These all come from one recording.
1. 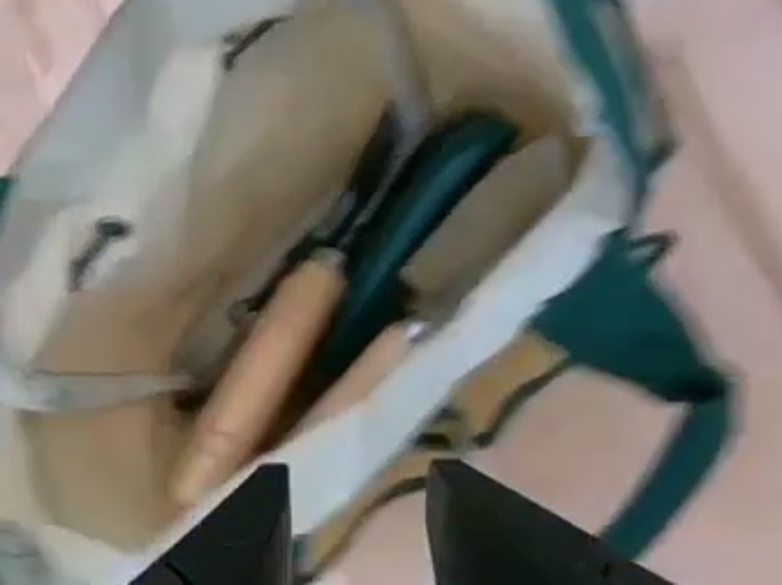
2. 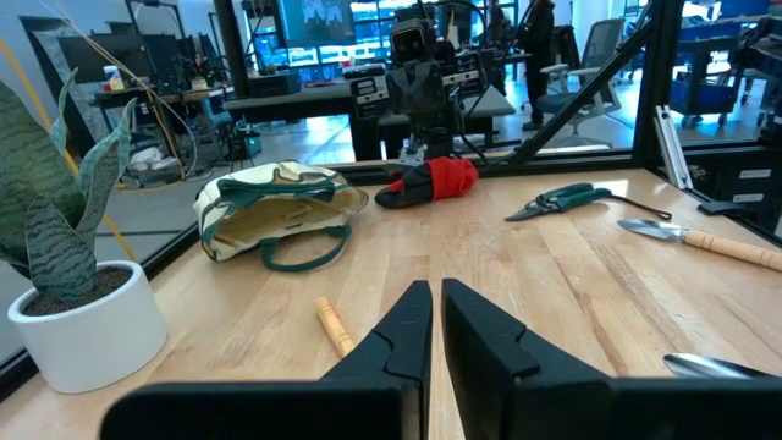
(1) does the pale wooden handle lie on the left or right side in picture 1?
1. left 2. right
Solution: 1
